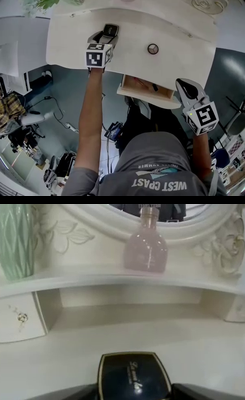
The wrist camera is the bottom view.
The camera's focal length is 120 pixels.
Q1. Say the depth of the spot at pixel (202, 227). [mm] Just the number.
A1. 244

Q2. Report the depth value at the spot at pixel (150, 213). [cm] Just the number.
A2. 18.4

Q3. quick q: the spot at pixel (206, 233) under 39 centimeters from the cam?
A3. Yes.

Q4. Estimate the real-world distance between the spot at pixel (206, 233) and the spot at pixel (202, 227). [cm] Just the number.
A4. 2.0

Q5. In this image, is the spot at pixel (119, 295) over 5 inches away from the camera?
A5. Yes.

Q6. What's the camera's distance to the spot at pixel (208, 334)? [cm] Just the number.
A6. 19.7

